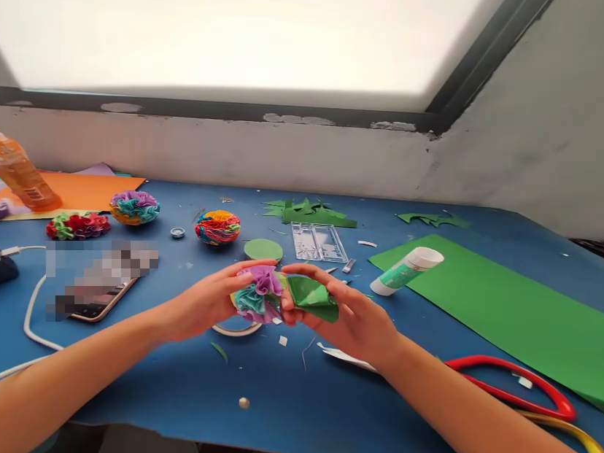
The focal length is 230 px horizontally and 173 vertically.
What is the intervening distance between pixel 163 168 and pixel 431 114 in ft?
2.043

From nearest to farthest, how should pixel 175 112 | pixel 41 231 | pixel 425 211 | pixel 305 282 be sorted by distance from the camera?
pixel 305 282, pixel 41 231, pixel 175 112, pixel 425 211

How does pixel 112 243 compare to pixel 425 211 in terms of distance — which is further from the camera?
pixel 425 211

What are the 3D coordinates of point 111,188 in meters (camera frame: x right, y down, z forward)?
(-0.472, -0.133, 0.480)

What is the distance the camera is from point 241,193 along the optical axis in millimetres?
583

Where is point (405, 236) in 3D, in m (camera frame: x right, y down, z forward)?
(0.196, 0.028, 0.555)

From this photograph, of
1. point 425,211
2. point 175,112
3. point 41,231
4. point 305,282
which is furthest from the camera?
point 425,211

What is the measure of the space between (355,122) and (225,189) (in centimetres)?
34.4

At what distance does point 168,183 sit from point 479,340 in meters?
0.697

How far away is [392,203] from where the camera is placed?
2.334 ft

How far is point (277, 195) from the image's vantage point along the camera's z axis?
1.968 feet

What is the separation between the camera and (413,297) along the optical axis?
1.325 feet

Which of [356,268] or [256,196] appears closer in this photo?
[356,268]

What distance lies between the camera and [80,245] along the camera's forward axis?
306mm

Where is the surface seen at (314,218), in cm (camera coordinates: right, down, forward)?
(2.2, -2.1, 52.0)

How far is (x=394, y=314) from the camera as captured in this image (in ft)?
1.213

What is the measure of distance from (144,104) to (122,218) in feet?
1.197

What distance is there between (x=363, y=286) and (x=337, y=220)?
7.85 inches

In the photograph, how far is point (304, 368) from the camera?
10.12 inches

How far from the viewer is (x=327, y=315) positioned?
0.655 feet

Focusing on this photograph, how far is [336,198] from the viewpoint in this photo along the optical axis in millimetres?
670

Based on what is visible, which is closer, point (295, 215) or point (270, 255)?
point (270, 255)

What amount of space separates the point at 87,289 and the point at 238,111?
1.771 ft
